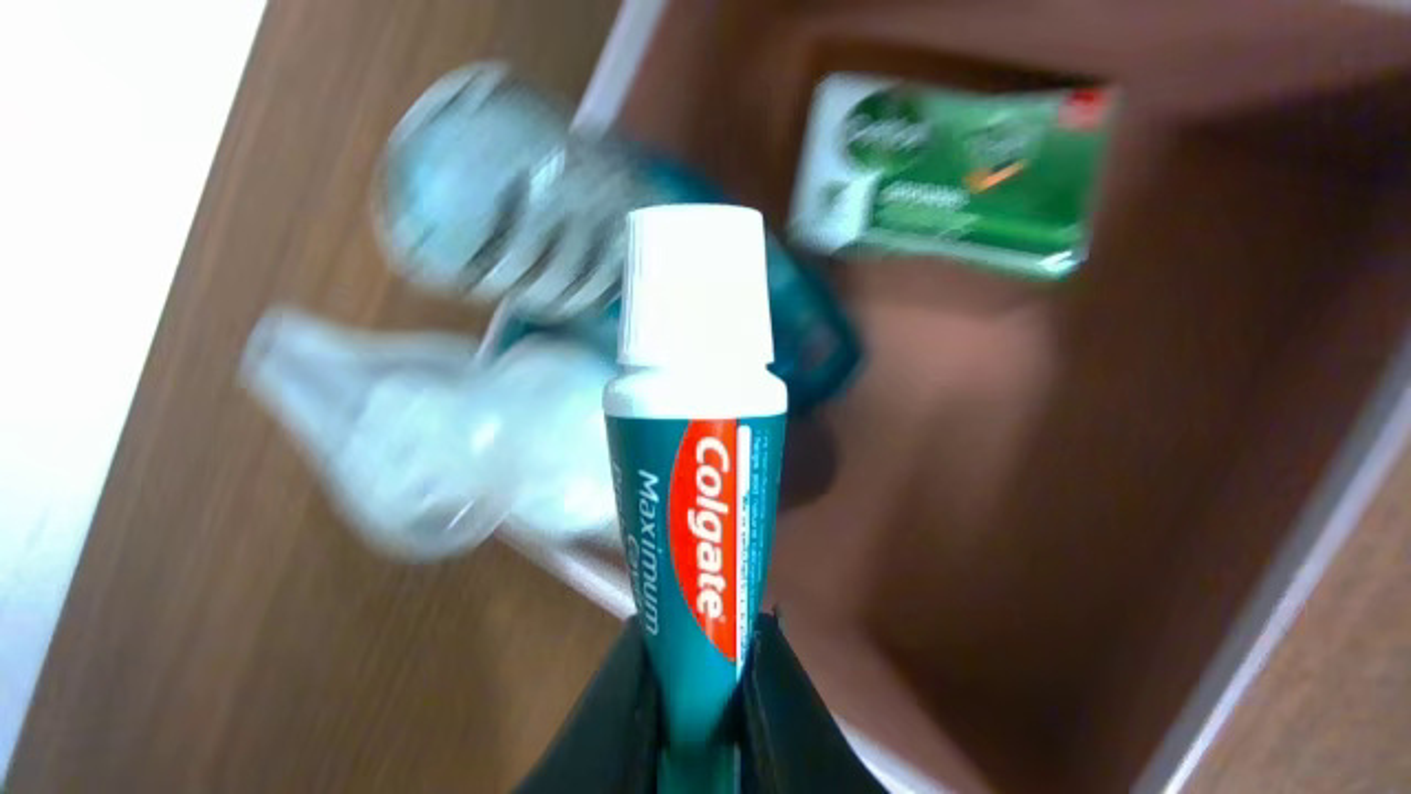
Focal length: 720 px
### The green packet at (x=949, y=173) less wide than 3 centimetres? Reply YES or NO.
NO.

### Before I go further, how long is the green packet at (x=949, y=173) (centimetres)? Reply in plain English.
At its longest, the green packet at (x=949, y=173) measures roughly 8.7 centimetres.

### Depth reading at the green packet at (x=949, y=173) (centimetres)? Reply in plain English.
Relative to the camera, the green packet at (x=949, y=173) sits at a depth of 21.7 centimetres.

